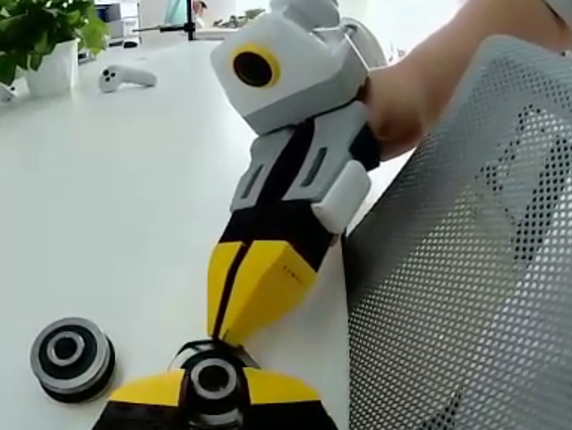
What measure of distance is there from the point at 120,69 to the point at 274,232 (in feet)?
2.032

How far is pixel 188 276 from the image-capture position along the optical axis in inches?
7.30

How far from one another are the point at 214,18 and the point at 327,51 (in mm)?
5129

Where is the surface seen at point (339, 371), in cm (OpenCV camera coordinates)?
(3.0, 7.9, 14.7)

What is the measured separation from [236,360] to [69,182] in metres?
0.251

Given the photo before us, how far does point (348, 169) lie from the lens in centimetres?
13.9

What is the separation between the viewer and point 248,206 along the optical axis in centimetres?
16.8

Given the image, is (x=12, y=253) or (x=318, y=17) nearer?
(x=318, y=17)

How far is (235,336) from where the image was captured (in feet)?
0.411

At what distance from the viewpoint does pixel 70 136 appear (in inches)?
13.88

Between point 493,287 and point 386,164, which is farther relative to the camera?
point 386,164

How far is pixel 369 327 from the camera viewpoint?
19.4 cm

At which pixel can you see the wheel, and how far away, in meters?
(212, 381), 0.118 meters

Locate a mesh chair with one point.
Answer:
[530,299]

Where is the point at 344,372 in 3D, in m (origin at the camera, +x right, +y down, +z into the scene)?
(0.033, 0.079, 0.146)

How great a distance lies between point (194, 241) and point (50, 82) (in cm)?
67.0

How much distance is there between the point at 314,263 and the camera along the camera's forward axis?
0.451 ft

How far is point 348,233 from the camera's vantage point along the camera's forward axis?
0.248m
